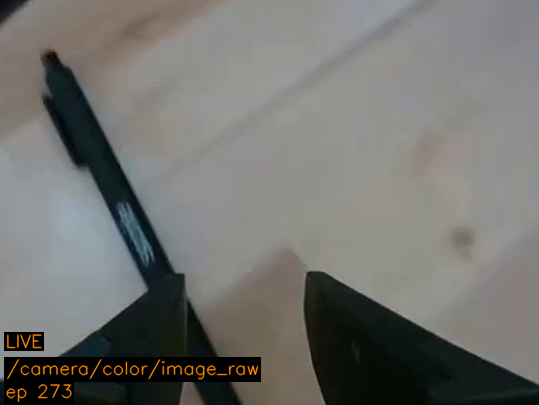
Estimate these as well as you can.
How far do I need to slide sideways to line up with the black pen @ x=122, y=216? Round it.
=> 4 centimetres left
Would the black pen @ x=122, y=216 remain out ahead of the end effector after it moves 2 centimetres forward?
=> Yep
